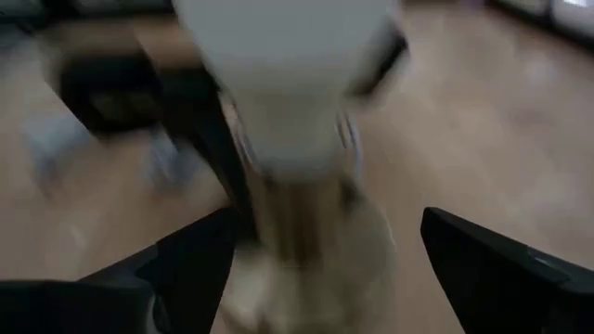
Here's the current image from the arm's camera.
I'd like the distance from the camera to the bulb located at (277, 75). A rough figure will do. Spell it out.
Eight centimetres.

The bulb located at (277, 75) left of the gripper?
Yes.

